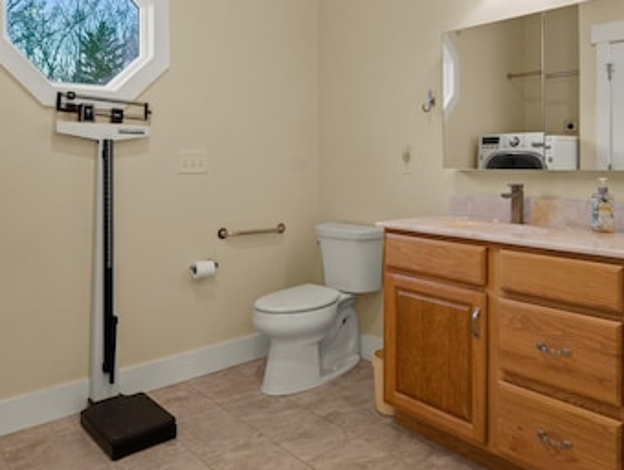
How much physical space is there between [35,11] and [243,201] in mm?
1407

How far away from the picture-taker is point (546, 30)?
2205 mm

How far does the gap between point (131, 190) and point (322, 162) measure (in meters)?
1.25

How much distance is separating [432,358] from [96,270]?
1.58 metres

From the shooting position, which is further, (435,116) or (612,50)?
(435,116)

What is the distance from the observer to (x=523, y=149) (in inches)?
92.4

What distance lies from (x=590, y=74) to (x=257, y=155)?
1842 millimetres

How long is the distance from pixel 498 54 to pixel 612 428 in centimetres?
161

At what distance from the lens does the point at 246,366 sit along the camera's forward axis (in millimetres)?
3195

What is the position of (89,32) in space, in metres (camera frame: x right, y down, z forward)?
(-1.11, -1.02, 2.63)

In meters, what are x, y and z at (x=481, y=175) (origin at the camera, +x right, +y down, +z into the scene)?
(0.83, -0.30, 2.56)

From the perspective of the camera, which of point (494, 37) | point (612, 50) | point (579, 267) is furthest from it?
point (494, 37)

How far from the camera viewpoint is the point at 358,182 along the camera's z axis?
3.22 meters

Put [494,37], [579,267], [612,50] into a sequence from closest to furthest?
[579,267] → [612,50] → [494,37]

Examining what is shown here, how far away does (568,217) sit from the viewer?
224 centimetres

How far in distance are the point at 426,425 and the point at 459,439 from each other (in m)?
0.17

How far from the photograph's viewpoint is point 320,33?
3.38 m

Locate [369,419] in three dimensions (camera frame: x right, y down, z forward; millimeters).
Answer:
(270, 821, 2530)

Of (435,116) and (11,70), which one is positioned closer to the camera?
(11,70)

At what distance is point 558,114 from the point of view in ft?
7.26

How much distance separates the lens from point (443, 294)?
83.1 inches

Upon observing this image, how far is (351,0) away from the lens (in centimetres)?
313
